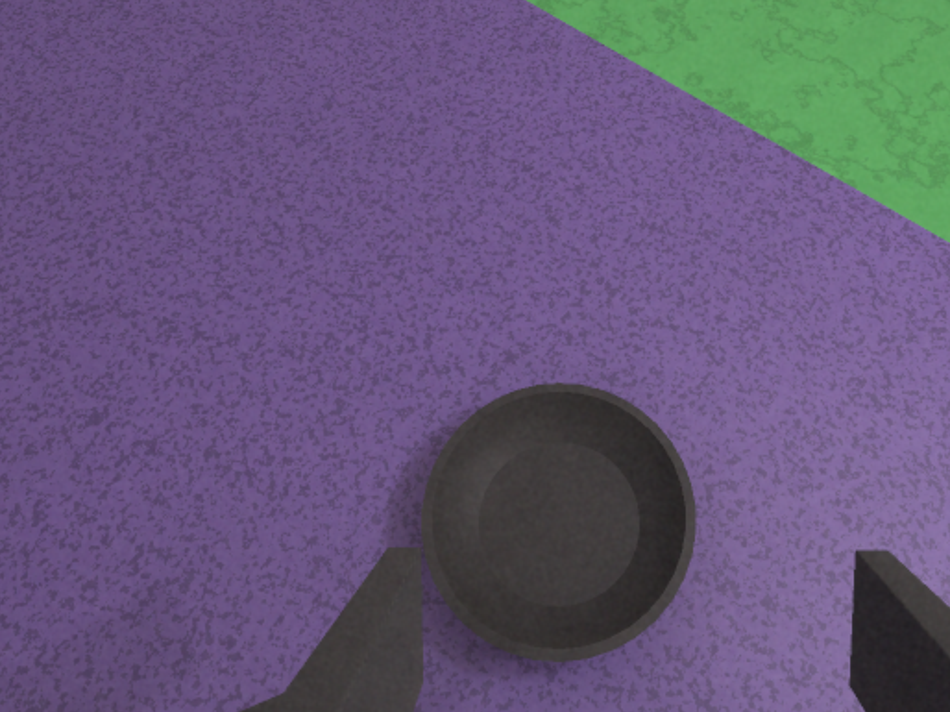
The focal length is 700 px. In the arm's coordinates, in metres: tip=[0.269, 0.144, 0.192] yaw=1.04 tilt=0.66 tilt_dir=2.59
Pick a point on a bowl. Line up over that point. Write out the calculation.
Bowl: at (559, 522)
Spot straight below the gripper: (604, 667)
Error right in the picture ≈ -0.013 m
Error up in the picture ≈ 0.039 m
Picture right, in the arm's axes = (cos(yaw), sin(yaw)) = (cos(1.04), sin(1.04)) = (0.506, 0.862)
Picture up, in the arm's axes = (-sin(yaw), cos(yaw)) = (-0.862, 0.506)
Move = error right × picture right + error up × picture up = -0.013 × (0.506, 0.862) + 0.039 × (-0.862, 0.506) = (-0.040, 0.009) m
New position = tip + move = (0.269, 0.144) + (-0.040, 0.009) = (0.229, 0.153) m
Distance to move = √((-0.040)² + 0.009²) = 0.041 m
Already lined up (within 0.02 m)? 0.041 ≥ 0.02, so no
